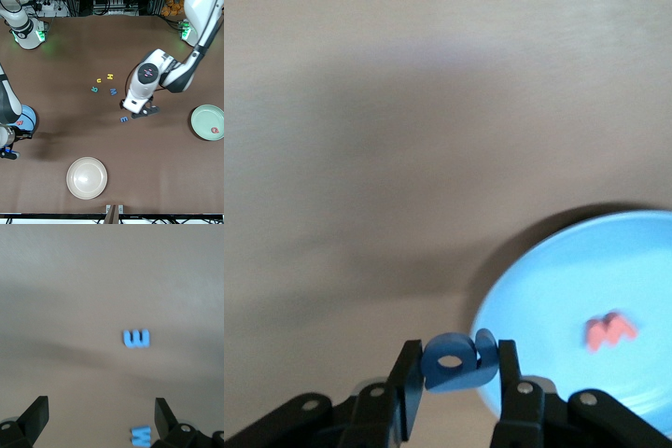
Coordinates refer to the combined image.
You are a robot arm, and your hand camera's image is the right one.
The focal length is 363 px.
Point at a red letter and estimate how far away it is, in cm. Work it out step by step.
Location: (611, 331)
Edge pixels: (586, 338), (630, 322)
Span in the image = √((630 - 586)² + (338 - 322)²) = 47 px
Real span ≈ 3.2 cm
Distance = focal length × real span / span in the image = 363 × 3.2 / 47 = 24.7 cm
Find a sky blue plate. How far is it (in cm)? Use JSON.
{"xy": [669, 270], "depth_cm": 23.4}
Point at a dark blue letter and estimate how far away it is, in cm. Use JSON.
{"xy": [452, 361], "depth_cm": 15.8}
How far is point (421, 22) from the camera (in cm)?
18.0
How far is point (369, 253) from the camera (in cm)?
23.2
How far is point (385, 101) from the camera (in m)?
0.195
